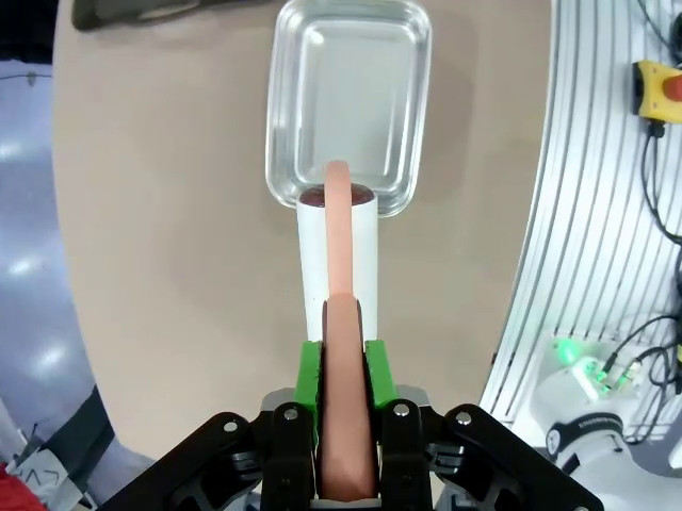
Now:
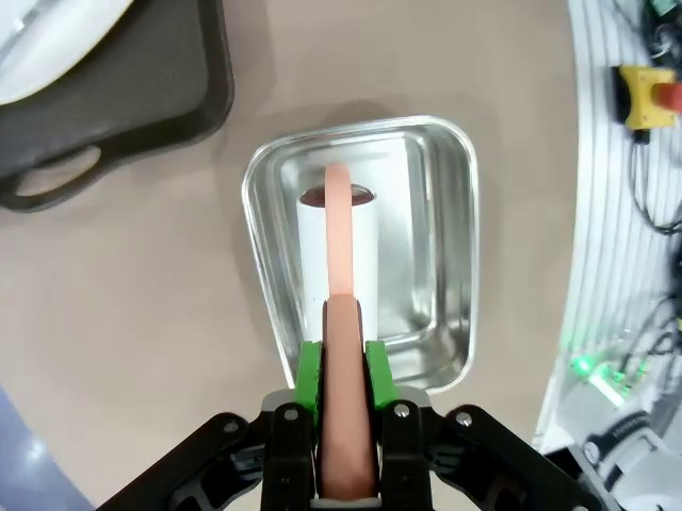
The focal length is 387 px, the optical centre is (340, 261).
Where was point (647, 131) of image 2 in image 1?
[660, 124]
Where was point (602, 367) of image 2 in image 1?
[587, 362]
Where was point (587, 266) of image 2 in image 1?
[586, 242]
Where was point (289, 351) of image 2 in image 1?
[277, 147]
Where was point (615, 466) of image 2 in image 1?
[574, 456]
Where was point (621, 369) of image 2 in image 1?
[605, 369]
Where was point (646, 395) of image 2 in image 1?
[625, 406]
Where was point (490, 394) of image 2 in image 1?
[447, 287]
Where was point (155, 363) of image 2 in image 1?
[182, 166]
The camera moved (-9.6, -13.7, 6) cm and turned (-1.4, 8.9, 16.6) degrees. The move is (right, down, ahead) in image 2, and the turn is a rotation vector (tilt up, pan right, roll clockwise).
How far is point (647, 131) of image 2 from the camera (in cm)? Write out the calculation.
In image 1: (660, 124)
Lens distortion: too large to triangulate
Depth by eye ≈ 37.3 cm
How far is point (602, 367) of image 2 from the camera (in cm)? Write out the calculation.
In image 1: (587, 362)
Lens distortion: too large to triangulate
Depth by eye ≈ 53.0 cm
